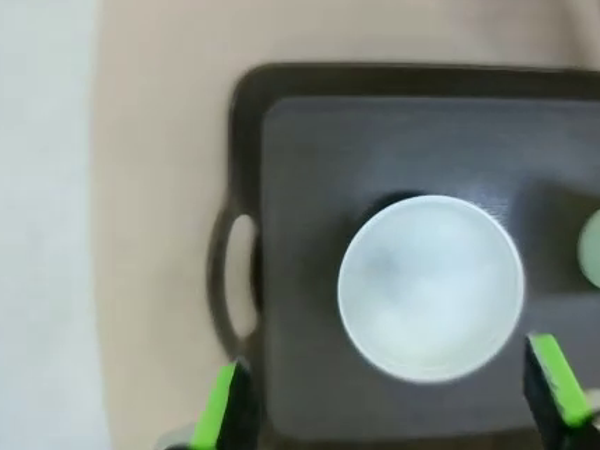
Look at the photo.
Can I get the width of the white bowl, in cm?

About 12.8cm.

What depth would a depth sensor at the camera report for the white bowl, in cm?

About 34.7cm.

